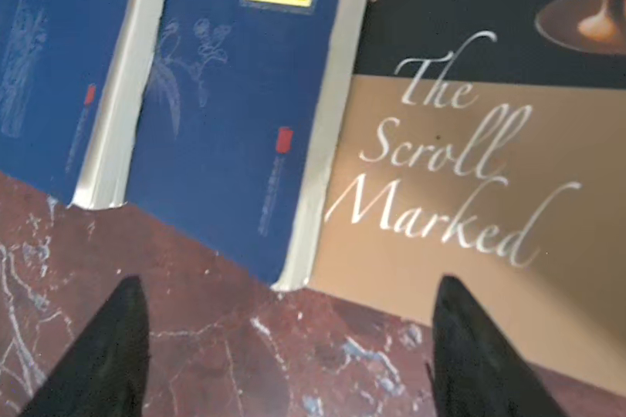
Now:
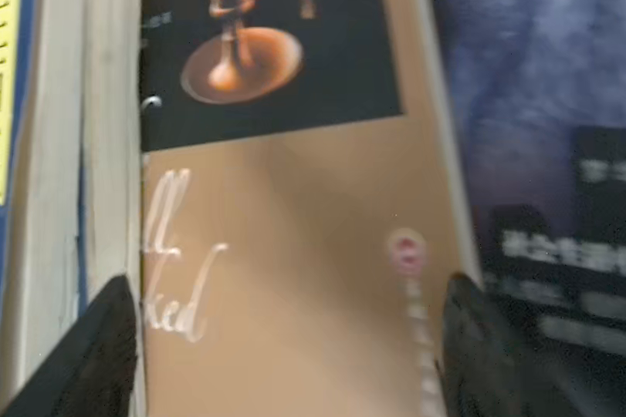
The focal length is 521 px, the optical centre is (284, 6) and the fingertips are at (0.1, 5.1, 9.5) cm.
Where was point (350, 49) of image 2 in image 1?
out of view
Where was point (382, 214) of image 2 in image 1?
out of view
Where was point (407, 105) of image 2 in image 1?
out of view
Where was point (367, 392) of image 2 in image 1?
out of view
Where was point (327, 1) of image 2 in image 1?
out of view
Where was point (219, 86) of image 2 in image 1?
[590, 36]
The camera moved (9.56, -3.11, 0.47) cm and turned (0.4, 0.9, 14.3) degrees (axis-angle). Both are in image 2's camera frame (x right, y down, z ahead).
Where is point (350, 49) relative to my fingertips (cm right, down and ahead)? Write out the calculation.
Same point in image 1: out of view, so can't triangulate
Depth by eye ≈ 11.2 cm
Right of the camera = (x − centre x) × depth / focal length = (350 − 284) × 11.2 / 521 = 1.4 cm
Down from the camera = (y − centre y) × depth / focal length = (49 − 6) × 11.2 / 521 = 0.9 cm
From the fingertips = (right, down, depth) − fingertips = (1.4, 0.9, 11.2) − (0.1, 5.1, 9.5) = (1.3, -4.2, 1.7) cm
Would closing now pinch that exact spot? no
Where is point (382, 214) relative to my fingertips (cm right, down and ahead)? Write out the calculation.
Same point in image 1: out of view, so can't triangulate
Depth by eye ≈ 10.3 cm
Right of the camera ≈ 1.9 cm
Down from the camera ≈ 3.9 cm
From the fingertips = (right, down, depth) − fingertips = (1.9, 3.9, 10.3) − (0.1, 5.1, 9.5) = (1.8, -1.2, 0.8) cm
Would closing now pinch that exact spot? maybe
